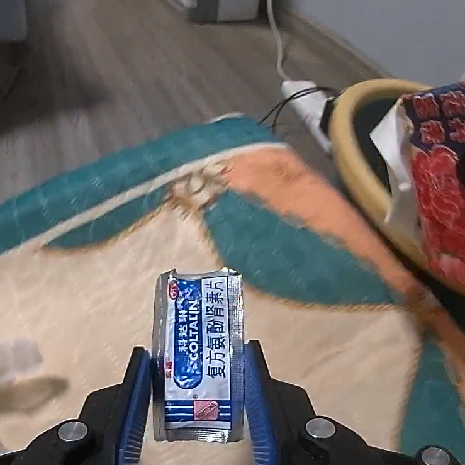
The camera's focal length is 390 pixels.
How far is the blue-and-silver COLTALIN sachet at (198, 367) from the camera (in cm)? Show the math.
Actual size ≈ 5.4 cm
Endpoints: (198, 273), (198, 441)
Apparent size = 441 - 273 = 168 px
Distance = focal length * actual size / apparent size = 390 * 5.4 / 168 = 12.5 cm
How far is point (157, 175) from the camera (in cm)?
25.2
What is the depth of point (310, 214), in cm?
25.1
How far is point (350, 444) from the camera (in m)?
0.070
